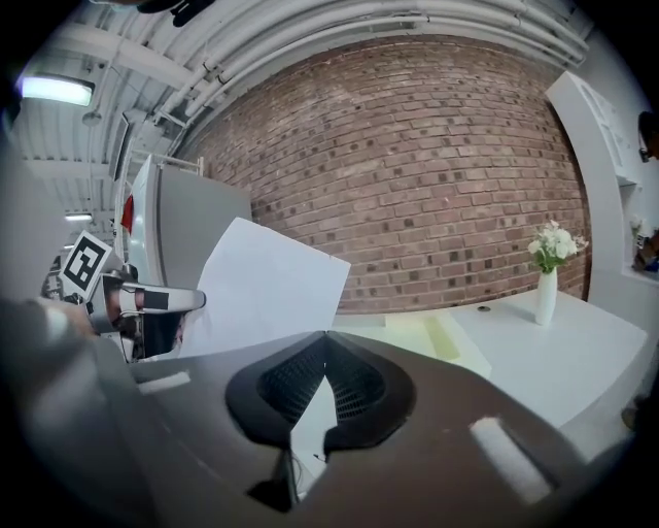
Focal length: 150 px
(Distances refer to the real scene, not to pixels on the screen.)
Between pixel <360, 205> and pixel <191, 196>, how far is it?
71.9 centimetres.
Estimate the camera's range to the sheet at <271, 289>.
20.4 centimetres.
